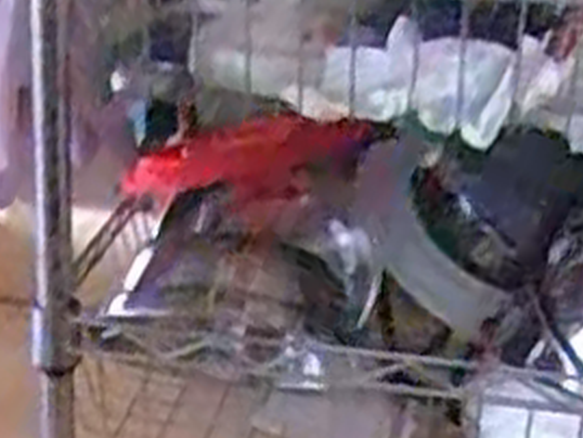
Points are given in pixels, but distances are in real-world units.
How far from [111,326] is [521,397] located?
8.22 inches

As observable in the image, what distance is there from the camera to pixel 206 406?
0.809 meters

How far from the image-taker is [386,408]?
0.764m

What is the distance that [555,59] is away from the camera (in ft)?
2.116

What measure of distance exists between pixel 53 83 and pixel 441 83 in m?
0.196

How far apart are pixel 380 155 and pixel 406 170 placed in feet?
0.111

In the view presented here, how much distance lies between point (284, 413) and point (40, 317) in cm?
15.6

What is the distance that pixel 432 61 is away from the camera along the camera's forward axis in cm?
66.3

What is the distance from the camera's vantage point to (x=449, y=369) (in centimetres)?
70.3

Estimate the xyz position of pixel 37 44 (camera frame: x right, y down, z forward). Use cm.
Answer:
(-12.6, -8.7, 69.1)

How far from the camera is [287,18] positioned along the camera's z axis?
715mm

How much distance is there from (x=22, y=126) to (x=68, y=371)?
134 millimetres

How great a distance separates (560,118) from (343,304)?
17.3 centimetres

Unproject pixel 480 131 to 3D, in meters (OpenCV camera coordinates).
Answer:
(0.086, -0.040, 0.657)

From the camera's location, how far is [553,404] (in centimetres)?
70.0

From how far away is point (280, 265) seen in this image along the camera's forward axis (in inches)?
29.86

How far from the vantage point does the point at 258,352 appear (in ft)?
2.290

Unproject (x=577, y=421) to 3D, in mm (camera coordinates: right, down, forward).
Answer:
(140, 100, 700)
